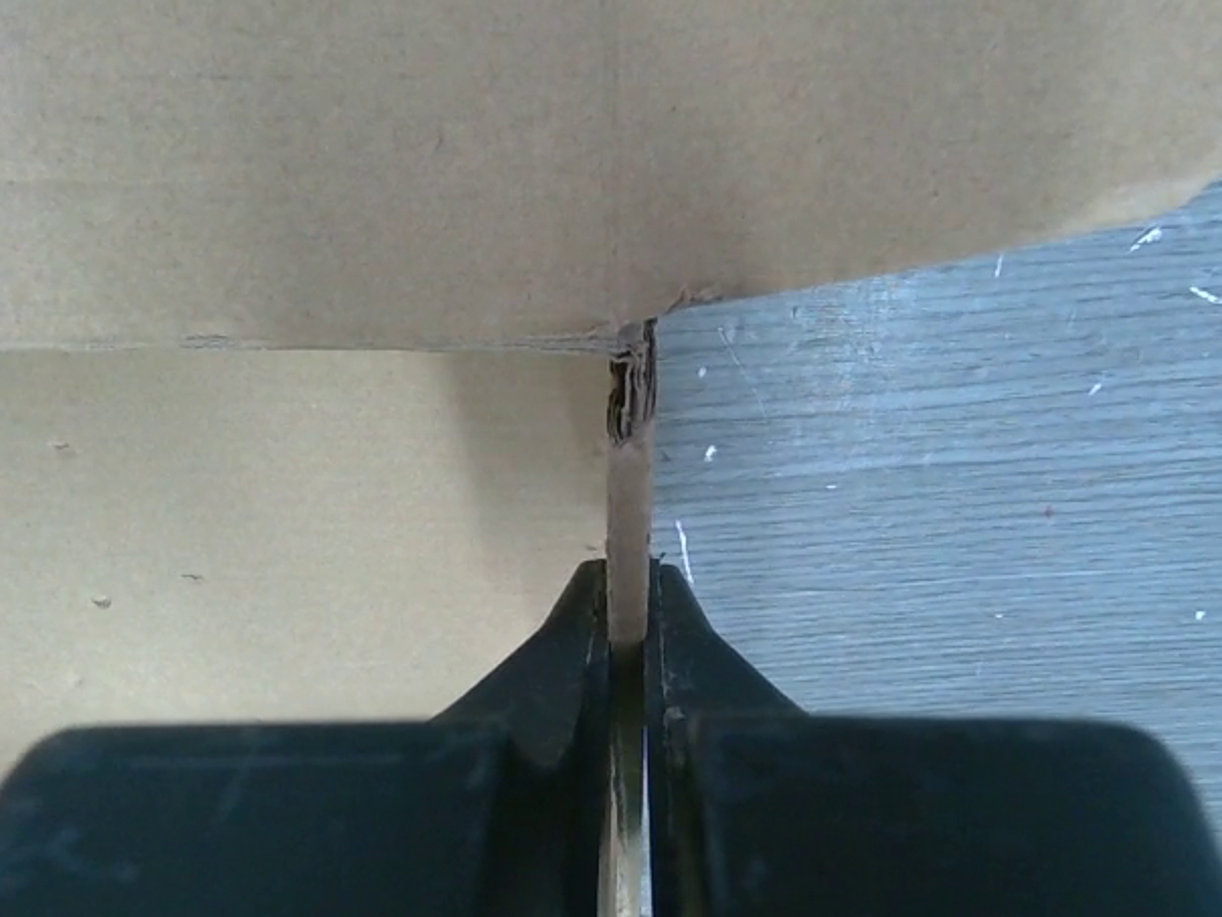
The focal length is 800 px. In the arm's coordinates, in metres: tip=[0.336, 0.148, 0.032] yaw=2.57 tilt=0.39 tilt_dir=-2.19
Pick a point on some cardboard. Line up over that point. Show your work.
Cardboard: at (245, 164)
Going straight down, the gripper lands at: (624, 518)
Offset right in the picture ≈ -0.063 m
Offset up in the picture ≈ 0.070 m
Picture right, in the arm's axes = (cos(yaw), sin(yaw)) = (cos(2.57), sin(2.57)) = (-0.841, 0.541)
Picture up, in the arm's axes = (-sin(yaw), cos(yaw)) = (-0.541, -0.841)
Move = offset right × picture right + offset up × picture up = -0.063 × (-0.841, 0.541) + 0.070 × (-0.541, -0.841) = (0.015, -0.093) m
Target = tip + move = (0.336, 0.148) + (0.015, -0.093) = (0.351, 0.055) m
Distance to move = √(0.015² + (-0.093)²) = 0.094 m
Already lined up (within 0.02 m)? 0.094 ≥ 0.02, so no
